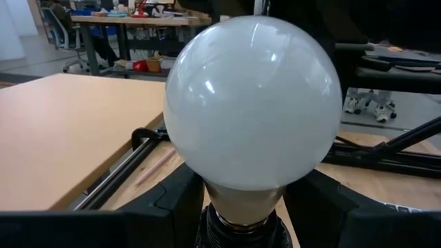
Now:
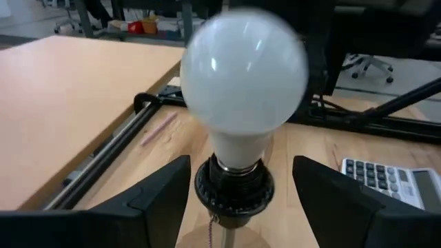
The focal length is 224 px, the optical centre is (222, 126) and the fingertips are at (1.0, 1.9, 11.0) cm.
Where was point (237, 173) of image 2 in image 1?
[243, 231]
